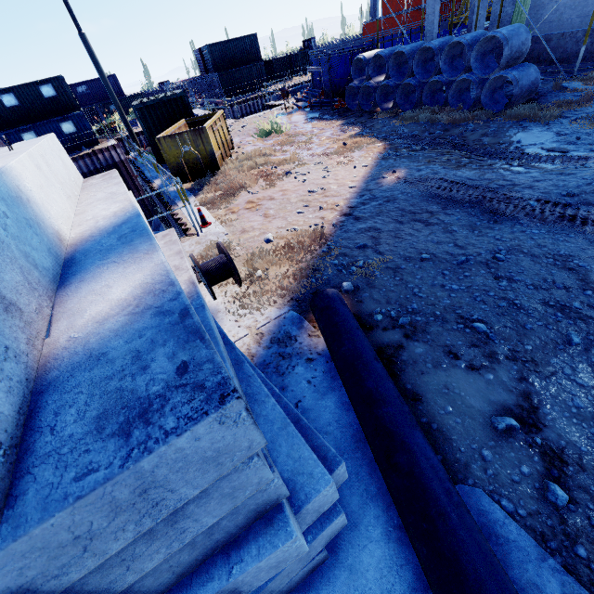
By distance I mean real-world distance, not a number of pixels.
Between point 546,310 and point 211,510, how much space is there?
4.26 meters

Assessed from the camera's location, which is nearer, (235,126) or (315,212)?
(315,212)

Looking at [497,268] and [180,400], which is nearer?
[180,400]

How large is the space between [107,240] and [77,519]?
1.62 m

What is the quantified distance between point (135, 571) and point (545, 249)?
5.76 m

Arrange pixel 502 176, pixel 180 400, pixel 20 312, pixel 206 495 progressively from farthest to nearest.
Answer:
pixel 502 176, pixel 20 312, pixel 206 495, pixel 180 400

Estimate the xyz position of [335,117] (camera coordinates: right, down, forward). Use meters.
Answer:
(2.06, -9.60, 15.88)

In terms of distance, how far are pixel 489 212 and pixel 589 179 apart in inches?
71.8

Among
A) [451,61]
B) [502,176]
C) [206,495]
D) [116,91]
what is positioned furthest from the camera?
[116,91]

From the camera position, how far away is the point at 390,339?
383 cm

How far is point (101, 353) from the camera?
42.1 inches

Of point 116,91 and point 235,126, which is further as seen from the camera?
point 116,91

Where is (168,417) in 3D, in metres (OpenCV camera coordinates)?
(-0.35, 0.33, 0.81)

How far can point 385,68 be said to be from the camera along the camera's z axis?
14094mm

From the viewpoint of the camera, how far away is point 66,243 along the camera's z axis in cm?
197

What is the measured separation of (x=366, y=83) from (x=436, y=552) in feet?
56.4

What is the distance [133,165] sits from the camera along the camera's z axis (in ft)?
53.7

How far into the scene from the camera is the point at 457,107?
11.3 meters

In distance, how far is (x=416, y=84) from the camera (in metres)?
12.1

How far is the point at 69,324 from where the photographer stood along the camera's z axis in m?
1.25

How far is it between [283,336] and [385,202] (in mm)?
4343

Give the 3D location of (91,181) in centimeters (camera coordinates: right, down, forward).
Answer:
(-234, -132, 338)

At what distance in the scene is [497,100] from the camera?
10711 mm
